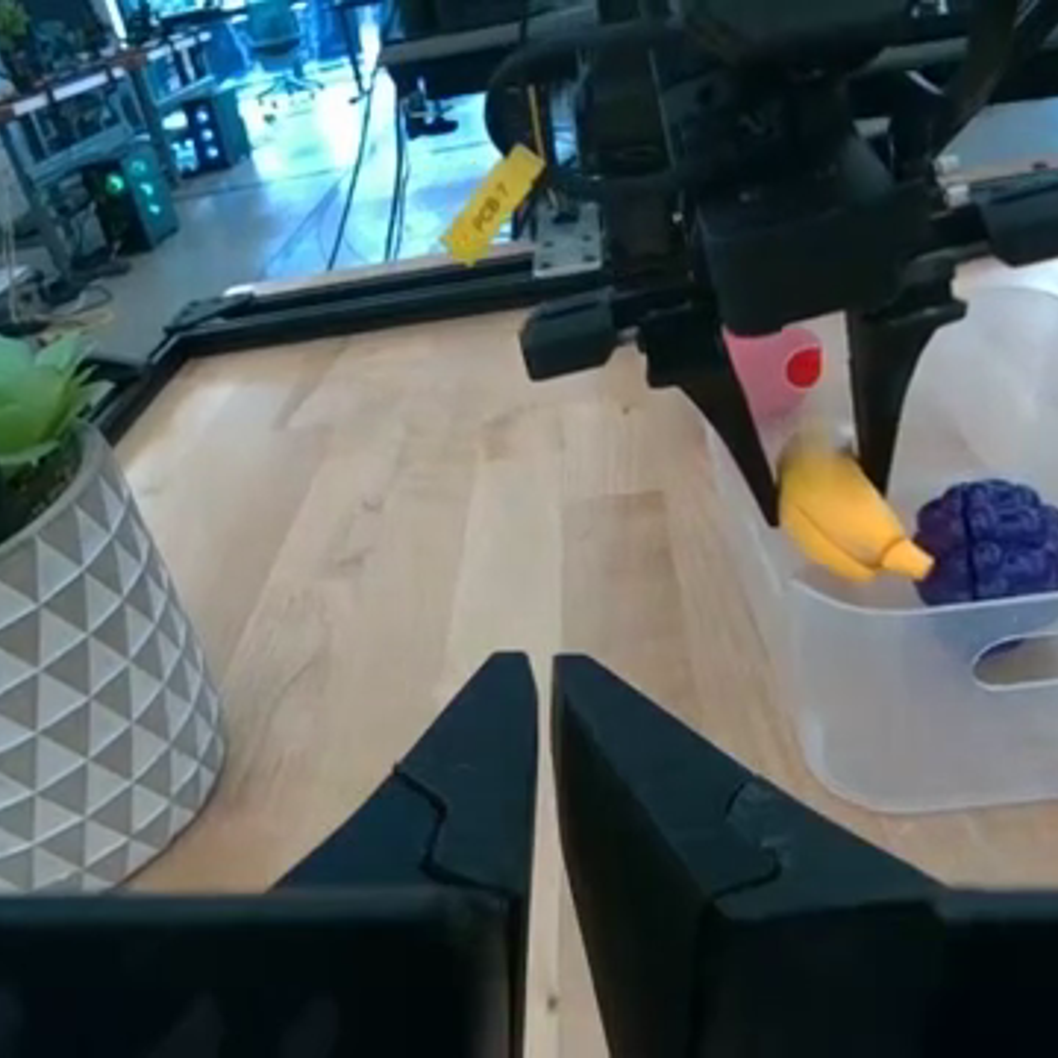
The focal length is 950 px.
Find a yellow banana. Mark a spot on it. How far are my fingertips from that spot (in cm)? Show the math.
Where the fingertips would meet: at (548, 705), depth ≈ 11.0 cm
Yellow banana: at (841, 524), depth ≈ 32.3 cm
Forward = object depth − fingertip depth = 32.3 − 11.0 = 21.3 cm
Right of the fingertips ≈ 12.0 cm
Down from the fingertips ≈ -2.4 cm
Total distance = √(forward² + right² + down²) = √(21.3² + 12.0² + (-2.4)²) = 24.6 cm
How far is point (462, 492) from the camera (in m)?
0.499
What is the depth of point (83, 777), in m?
0.297
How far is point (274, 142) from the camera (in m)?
4.794
